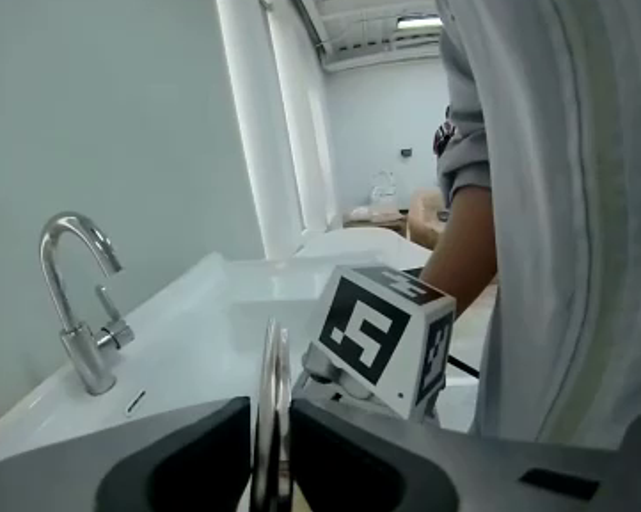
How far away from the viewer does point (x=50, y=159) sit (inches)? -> Approximately 14.4 inches.
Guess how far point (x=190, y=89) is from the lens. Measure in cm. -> 88.5 centimeters or so.
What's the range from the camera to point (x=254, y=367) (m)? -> I'd say 0.523 meters.
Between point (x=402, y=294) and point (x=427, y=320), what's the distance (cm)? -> I'd say 2.1 centimeters.
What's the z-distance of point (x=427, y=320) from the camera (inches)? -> 5.5 inches or so.
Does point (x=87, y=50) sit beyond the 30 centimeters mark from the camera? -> yes
